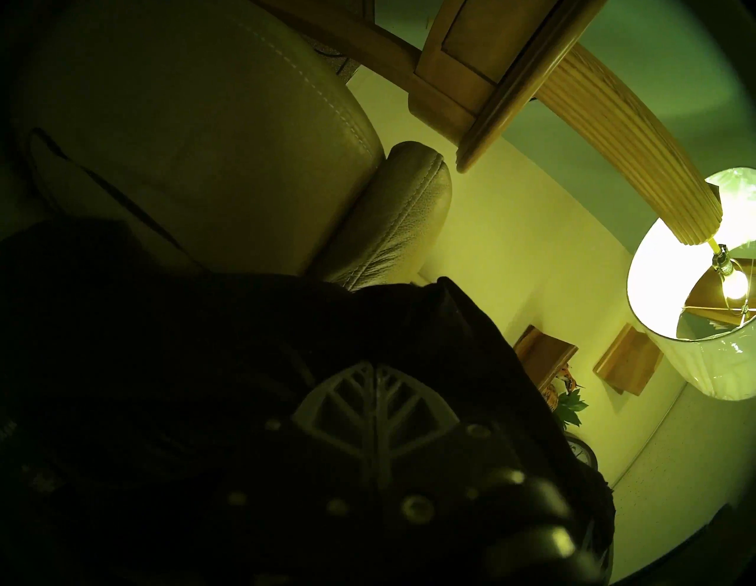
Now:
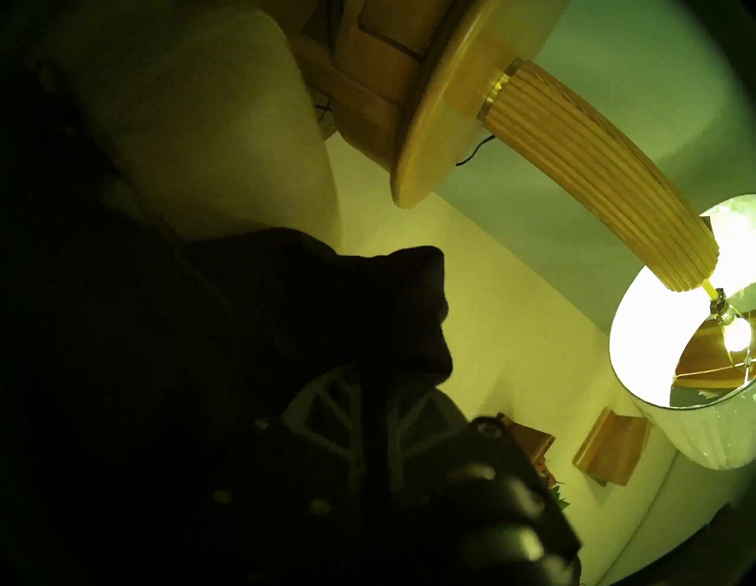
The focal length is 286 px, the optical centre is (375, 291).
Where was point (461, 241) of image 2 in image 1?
[501, 165]
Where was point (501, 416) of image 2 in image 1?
[531, 329]
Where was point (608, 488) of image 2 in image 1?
[625, 396]
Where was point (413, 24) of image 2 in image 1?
[491, 56]
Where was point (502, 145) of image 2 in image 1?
hidden
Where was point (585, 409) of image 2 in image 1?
[607, 324]
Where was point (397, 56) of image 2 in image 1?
[475, 78]
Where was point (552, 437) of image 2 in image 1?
[575, 348]
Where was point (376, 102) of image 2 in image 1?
[453, 107]
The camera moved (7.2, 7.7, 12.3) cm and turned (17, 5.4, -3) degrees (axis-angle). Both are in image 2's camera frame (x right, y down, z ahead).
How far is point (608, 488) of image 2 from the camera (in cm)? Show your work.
In image 1: (625, 396)
Lens distortion: too large to triangulate
Depth by eye ≈ 107.6 cm
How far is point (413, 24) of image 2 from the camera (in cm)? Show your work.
In image 1: (491, 56)
Lens distortion: too large to triangulate
Depth by eye ≈ 21.1 cm
